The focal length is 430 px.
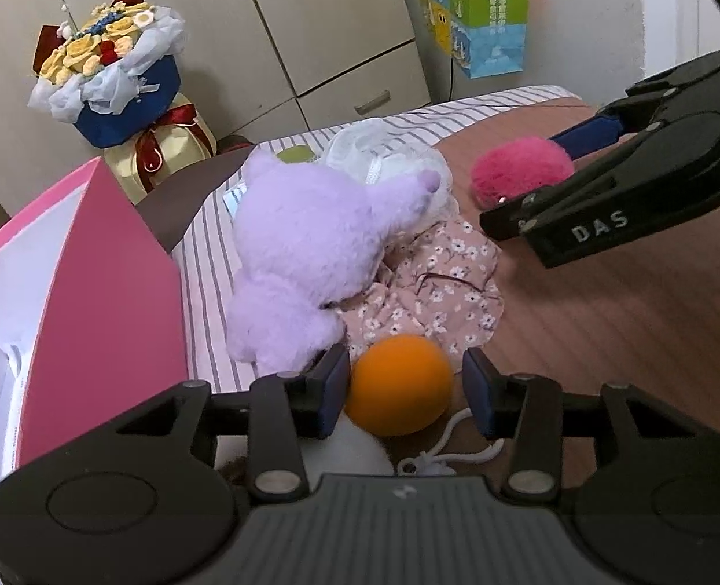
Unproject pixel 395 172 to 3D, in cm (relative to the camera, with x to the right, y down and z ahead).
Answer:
(1.9, -6.5, 22.7)

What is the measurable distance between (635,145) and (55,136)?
37.72 inches

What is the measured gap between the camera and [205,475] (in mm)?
64

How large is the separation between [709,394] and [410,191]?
0.159 metres

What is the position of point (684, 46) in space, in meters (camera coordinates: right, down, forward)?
(0.476, -0.359, 0.425)

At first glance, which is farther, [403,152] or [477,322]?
[403,152]

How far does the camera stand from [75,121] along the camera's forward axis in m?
0.489

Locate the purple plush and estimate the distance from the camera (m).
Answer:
(305, 257), 0.178 m

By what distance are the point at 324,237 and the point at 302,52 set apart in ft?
2.800

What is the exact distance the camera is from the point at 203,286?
289 millimetres

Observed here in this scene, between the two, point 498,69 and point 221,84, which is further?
point 221,84

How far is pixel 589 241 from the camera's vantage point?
0.443 ft

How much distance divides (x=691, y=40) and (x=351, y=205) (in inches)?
25.59

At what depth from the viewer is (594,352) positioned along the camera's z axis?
0.567 feet

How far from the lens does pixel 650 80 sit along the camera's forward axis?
0.577 feet

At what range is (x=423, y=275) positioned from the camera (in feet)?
0.644

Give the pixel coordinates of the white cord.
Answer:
[454,448]

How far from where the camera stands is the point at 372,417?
5.55 inches
